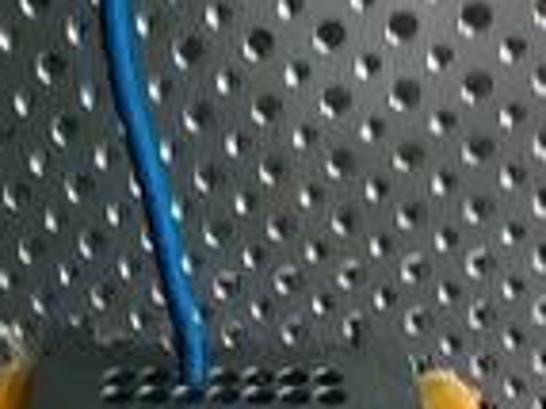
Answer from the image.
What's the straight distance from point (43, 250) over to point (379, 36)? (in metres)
0.125
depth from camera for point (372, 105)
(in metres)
0.336
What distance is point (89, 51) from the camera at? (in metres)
0.327
